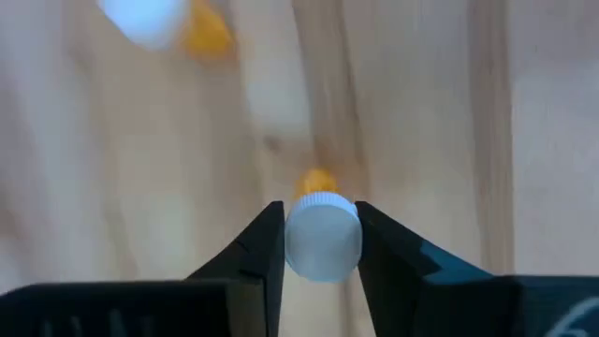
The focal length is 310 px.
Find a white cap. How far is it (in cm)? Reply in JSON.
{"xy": [323, 226], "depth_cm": 8.8}
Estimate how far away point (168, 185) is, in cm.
17.0
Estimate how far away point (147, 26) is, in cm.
9.9
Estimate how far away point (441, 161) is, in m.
0.152
